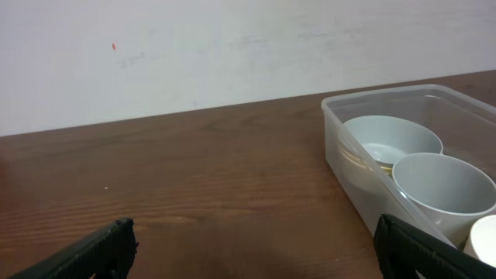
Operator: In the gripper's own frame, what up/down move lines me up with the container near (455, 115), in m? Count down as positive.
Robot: 0.042
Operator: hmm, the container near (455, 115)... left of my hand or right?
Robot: right
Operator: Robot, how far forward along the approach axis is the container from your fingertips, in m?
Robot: 0.236
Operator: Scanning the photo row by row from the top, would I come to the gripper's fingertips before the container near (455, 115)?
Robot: no
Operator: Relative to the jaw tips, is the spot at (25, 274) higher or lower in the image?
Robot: lower
